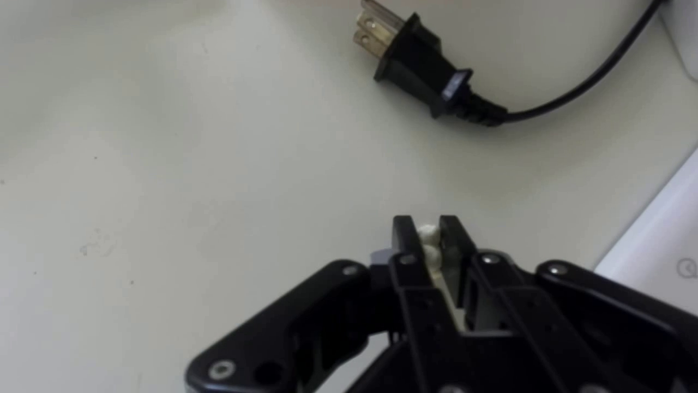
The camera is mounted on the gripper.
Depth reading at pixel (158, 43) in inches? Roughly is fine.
About 7 inches
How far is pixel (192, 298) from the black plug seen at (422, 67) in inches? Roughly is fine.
About 5 inches
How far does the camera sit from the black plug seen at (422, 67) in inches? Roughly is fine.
About 6 inches
